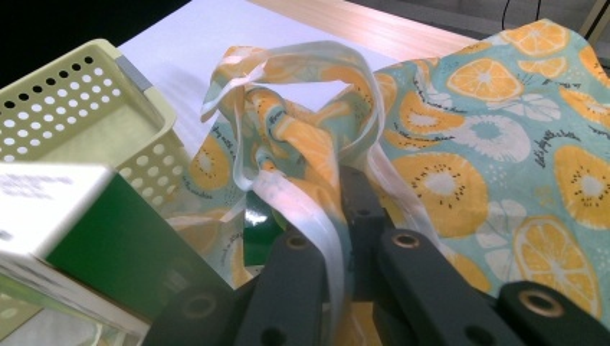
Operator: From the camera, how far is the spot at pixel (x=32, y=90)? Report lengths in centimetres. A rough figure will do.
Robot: Approx. 34 centimetres
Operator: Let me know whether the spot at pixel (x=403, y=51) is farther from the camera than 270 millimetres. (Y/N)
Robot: Y
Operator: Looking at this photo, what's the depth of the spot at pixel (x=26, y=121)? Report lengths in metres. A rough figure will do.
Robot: Approx. 0.35 metres
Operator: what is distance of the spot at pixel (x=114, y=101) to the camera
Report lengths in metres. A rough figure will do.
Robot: Approx. 0.39 metres
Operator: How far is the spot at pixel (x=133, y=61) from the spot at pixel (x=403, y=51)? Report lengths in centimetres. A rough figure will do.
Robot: Approx. 39 centimetres
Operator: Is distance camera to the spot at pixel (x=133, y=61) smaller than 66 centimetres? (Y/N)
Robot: Y
